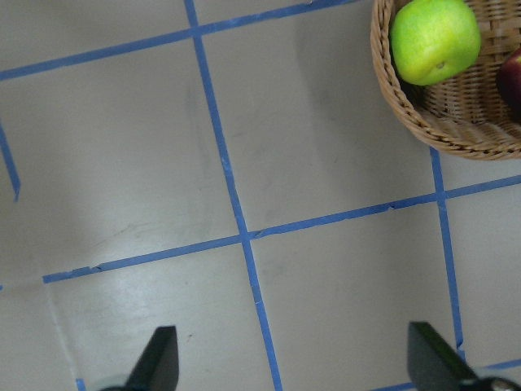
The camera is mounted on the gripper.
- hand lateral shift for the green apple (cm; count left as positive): -14.4
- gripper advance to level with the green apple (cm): 20.6
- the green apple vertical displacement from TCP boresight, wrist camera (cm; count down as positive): -17.8
